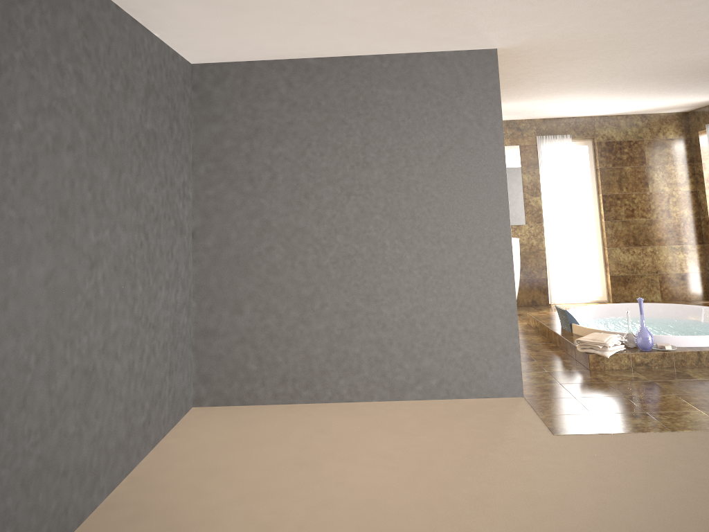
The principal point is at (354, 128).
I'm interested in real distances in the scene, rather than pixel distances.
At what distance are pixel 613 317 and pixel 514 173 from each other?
230 cm

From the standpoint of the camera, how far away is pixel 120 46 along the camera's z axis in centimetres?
331

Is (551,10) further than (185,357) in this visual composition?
No

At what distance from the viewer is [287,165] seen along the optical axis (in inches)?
175

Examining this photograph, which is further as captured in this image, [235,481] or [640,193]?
[640,193]

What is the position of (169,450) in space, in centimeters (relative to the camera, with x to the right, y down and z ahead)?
(-107, 187, 346)

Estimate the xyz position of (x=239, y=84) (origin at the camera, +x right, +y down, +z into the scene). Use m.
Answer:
(-0.87, -0.33, 4.56)

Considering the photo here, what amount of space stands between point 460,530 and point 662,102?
243 inches

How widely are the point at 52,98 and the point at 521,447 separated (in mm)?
3008

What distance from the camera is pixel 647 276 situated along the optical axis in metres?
7.91

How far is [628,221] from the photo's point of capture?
8019 millimetres

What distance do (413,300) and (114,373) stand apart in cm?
206

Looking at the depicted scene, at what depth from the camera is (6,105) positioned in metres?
2.25

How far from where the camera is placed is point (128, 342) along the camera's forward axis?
3.23m

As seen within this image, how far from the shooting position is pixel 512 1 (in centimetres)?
350

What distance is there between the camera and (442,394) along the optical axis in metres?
4.19

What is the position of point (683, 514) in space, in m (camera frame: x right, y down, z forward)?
(1.39, 1.63, 2.53)

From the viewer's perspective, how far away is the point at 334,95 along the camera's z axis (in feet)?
14.8

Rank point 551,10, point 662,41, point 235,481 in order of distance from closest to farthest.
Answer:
point 235,481
point 551,10
point 662,41

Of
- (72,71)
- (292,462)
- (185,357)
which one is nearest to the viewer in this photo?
(72,71)

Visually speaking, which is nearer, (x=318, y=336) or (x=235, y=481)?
(x=235, y=481)

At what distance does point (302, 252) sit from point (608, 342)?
2527 millimetres

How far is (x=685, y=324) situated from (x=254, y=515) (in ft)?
16.4
